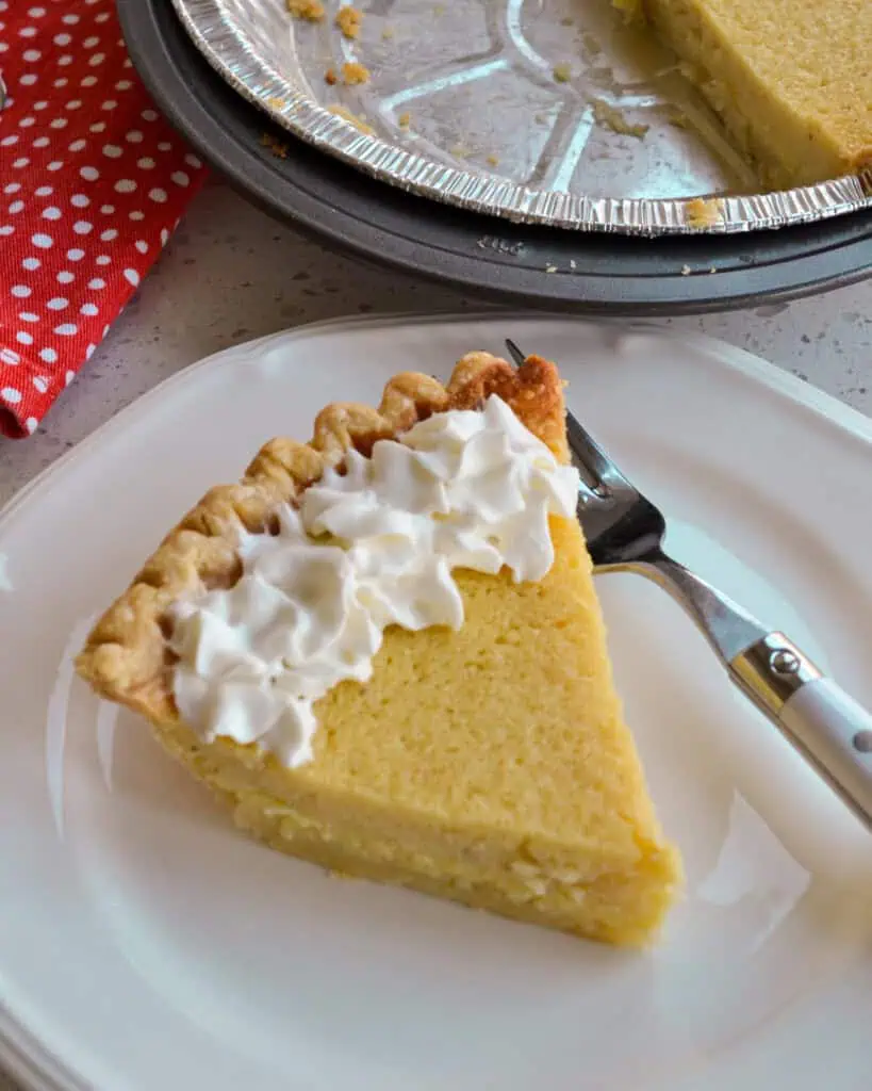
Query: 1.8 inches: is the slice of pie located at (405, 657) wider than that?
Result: yes
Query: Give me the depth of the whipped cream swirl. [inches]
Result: about 11.2 inches
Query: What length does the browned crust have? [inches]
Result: about 3.8 inches
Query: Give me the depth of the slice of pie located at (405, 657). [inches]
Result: about 11.4 inches
